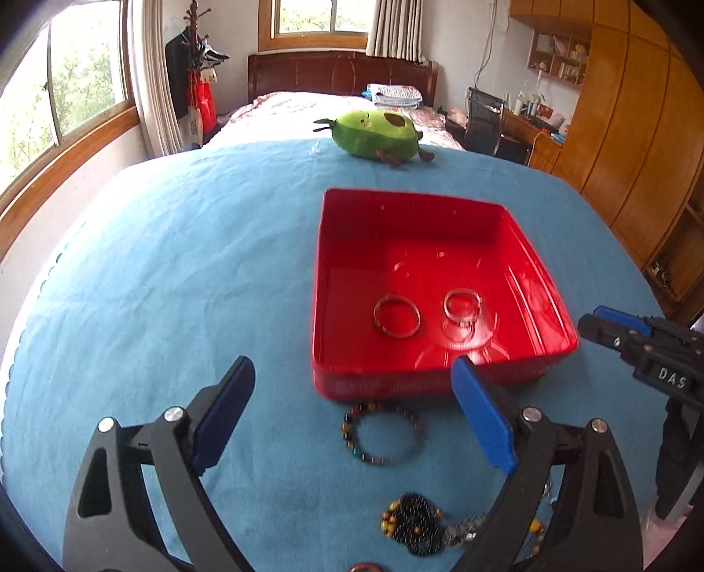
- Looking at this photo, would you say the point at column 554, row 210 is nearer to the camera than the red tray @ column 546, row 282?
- no
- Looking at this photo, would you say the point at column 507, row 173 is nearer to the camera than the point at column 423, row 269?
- no
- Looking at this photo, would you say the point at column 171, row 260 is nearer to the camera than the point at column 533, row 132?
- yes
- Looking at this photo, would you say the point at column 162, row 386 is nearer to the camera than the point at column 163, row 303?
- yes
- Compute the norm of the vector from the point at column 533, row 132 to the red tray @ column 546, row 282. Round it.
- 240 cm
